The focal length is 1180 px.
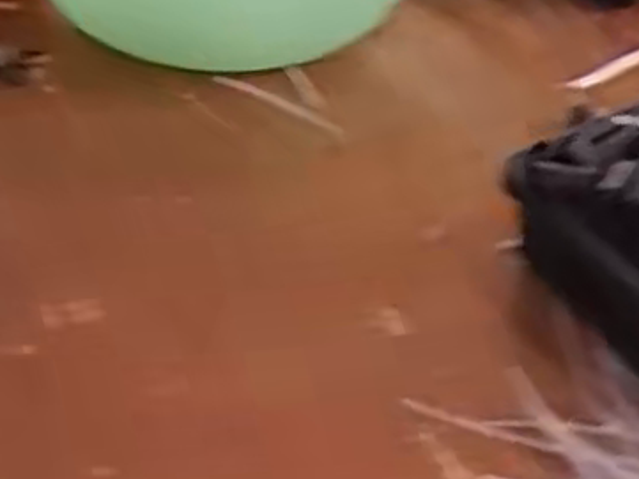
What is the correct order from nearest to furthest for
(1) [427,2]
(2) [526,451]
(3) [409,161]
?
(2) [526,451] < (3) [409,161] < (1) [427,2]

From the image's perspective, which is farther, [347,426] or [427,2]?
[427,2]

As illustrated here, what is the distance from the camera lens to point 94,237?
0.607m

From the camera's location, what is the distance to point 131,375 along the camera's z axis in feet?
1.865

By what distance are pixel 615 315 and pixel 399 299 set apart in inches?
4.38

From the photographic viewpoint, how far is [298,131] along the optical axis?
71.2 centimetres

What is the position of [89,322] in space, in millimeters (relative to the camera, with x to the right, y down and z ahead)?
(-111, 40, 581)

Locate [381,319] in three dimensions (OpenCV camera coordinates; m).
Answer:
(0.032, 0.040, 0.597)

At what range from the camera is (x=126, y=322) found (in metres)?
0.585

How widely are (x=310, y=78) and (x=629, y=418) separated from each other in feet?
1.021

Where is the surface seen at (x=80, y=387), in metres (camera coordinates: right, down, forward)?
(-0.111, 0.069, 0.561)

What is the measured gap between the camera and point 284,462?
0.536m

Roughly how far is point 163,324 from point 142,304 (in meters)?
0.014

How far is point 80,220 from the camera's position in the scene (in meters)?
0.618

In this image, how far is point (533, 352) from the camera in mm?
570

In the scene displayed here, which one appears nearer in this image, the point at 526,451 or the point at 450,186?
the point at 526,451

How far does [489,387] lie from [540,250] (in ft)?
0.255

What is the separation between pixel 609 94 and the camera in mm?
690

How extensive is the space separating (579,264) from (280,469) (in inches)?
6.88

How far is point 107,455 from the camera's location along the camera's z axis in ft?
1.762

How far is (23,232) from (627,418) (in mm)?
317

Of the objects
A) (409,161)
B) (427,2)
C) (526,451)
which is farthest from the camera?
(427,2)

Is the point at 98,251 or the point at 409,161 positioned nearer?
the point at 98,251
